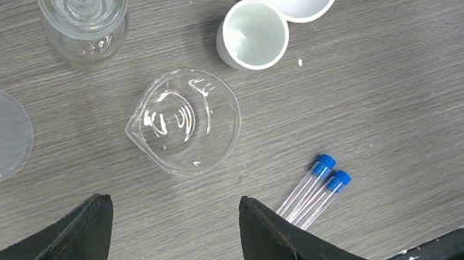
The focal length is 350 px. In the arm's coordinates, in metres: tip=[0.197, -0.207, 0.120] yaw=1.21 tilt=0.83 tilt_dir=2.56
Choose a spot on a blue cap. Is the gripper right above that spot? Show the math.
Blue cap: pixel (339, 180)
Going straight down, the gripper lands at: (141, 177)
Error right in the image ≈ 0.158 m
Error up in the image ≈ -0.005 m
Image right, in the arm's axes = (cos(yaw), sin(yaw)) = (cos(1.21), sin(1.21)) = (0.353, 0.936)
Image up, in the arm's axes = (-sin(yaw), cos(yaw)) = (-0.936, 0.353)
Move = error right * image right + error up * image up = 0.158 * (0.353, 0.936) + (-0.005) * (-0.936, 0.353) = (0.060, 0.146) m
Target = tip + move = (0.197, -0.207) + (0.060, 0.146) = (0.257, -0.061) m
Distance to move = sqrt(0.060^2 + 0.146^2) = 0.158 m
Lined up (within 0.02 m)? 0.158 >= 0.02, so no
